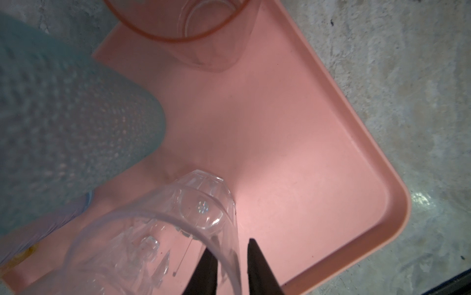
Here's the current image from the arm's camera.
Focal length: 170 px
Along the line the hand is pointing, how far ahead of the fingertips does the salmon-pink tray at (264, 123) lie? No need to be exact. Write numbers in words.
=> Seventy-nine millimetres.
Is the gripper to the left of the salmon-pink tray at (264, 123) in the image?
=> Yep.
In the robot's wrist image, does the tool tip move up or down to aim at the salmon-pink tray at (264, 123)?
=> Up.
